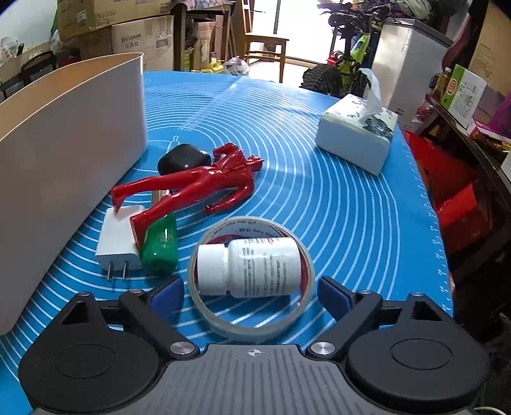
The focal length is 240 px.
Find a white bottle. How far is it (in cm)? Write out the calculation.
Location: (256, 267)
Edges: (197, 269), (300, 266)
Size in the image = sqrt((300 - 197)^2 + (269 - 266)^2) = 103 px
Actual size: about 5.6 cm
Depth = focal length * actual size / size in the image = 240 * 5.6 / 103 = 13.0 cm
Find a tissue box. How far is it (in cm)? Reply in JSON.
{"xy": [359, 140], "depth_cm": 24.3}
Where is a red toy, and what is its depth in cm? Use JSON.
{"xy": [197, 183], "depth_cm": 17.4}
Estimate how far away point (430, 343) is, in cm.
4.8
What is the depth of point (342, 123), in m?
0.243
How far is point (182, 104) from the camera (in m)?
0.344
